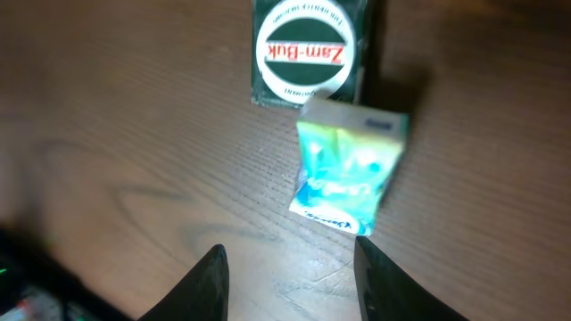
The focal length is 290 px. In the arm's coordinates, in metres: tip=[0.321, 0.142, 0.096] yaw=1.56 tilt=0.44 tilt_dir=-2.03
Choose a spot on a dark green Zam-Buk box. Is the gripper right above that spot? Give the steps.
Dark green Zam-Buk box: pixel (310, 39)
Where the gripper would land: (333, 197)
Gap right in the image ≈ -0.019 m
Gap up in the image ≈ 0.082 m
Image right, in the arm's axes = (cos(yaw), sin(yaw)) = (cos(1.56), sin(1.56)) = (0.011, 1.000)
Image up, in the arm's axes = (-sin(yaw), cos(yaw)) = (-1.000, 0.011)
Move = gap right × image right + gap up × image up = -0.019 × (0.011, 1.000) + 0.082 × (-1.000, 0.011) = (-0.082, -0.018) m
New position = tip + move = (0.321, 0.142) + (-0.082, -0.018) = (0.239, 0.124) m
Distance to move = √((-0.082)² + (-0.018)²) = 0.084 m
Lined up (within 0.02 m)? 0.084 ≥ 0.02, so no
